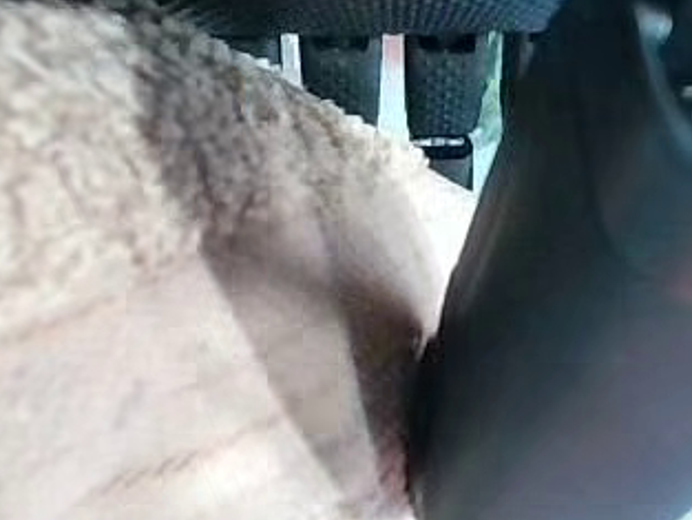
Input: I want to know how far the surface at [116, 109] is from the camera. Roughly is fine.
Output: 71 mm
Input: I want to know how far the surface at [531, 100] is from the camera. Roughly is fine.
Output: 61 mm
Input: I want to know how far the surface at [36, 156] is from the camera. Roughly is fine.
Output: 68 mm
Input: I want to know how far the surface at [684, 485] is from the camera. Roughly is fine.
Output: 70 mm
Input: I want to know how far the surface at [100, 253] is from the camera. Roughly is fine.
Output: 73 mm
Input: I want to know how far the surface at [204, 204] is from the camera. Roughly is fine.
Output: 74 mm
